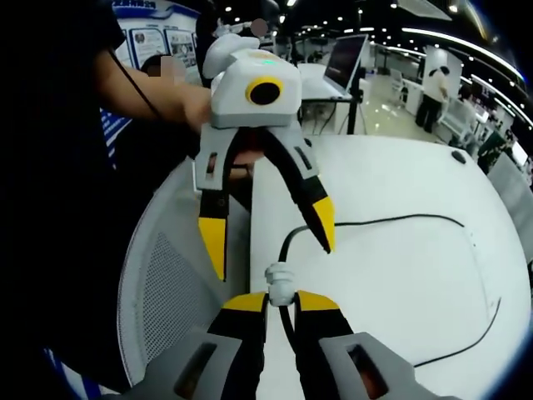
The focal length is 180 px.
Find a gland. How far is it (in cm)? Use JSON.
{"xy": [281, 284], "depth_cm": 11.6}
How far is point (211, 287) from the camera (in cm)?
26.5
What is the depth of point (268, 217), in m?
0.369
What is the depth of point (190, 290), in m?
0.232
